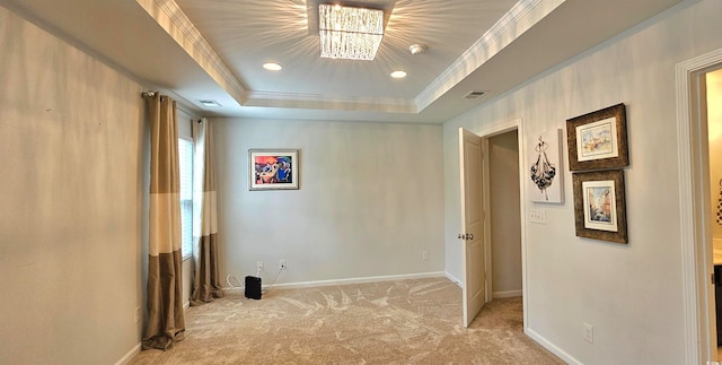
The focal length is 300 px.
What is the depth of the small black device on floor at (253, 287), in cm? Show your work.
Edge pixels: (253, 275), (253, 299)
True size ≈ 29.9 cm
Size in the image = 299 - 275 = 24 px
Depth = focal length * true size / size in the image = 300 * 29.9 / 24 = 373.8 cm
